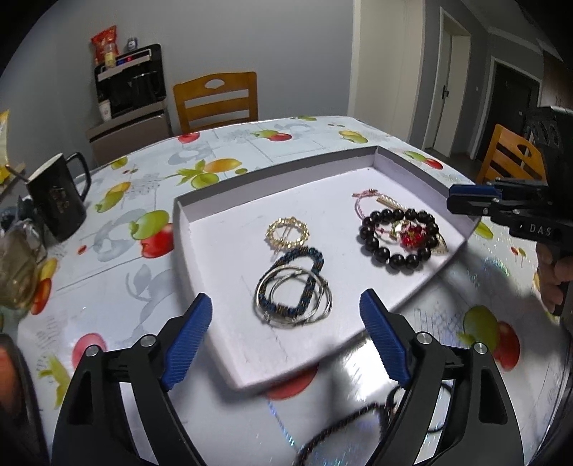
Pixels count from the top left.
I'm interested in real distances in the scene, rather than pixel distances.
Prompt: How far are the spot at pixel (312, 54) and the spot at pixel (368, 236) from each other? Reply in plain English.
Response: It comes to 149.1 centimetres.

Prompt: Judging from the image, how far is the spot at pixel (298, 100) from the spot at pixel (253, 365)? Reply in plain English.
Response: Best guess: 153.2 centimetres.

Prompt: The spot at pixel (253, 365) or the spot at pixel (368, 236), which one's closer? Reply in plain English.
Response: the spot at pixel (253, 365)

